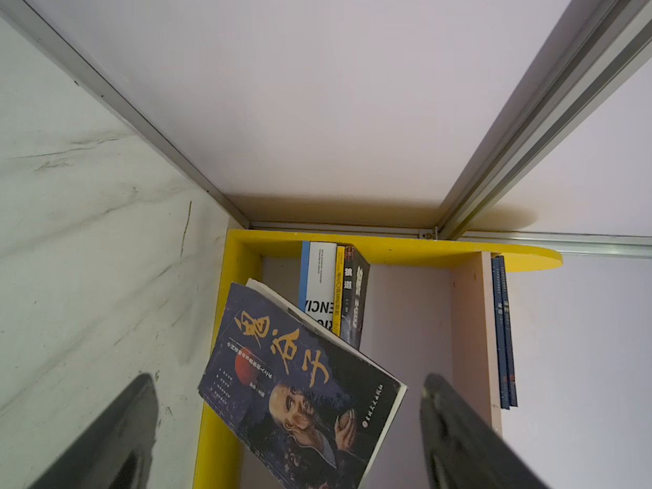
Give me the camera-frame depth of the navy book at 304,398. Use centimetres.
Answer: The depth is 39.5 cm.
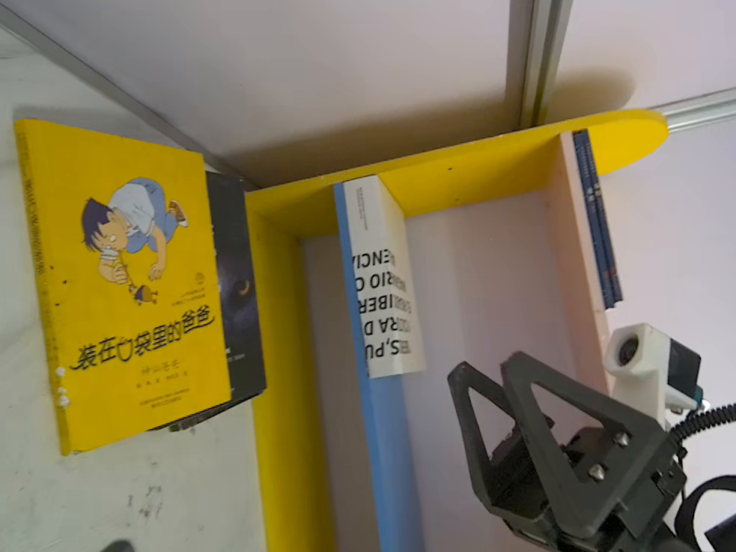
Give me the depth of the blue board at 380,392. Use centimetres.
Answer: The depth is 62.6 cm.
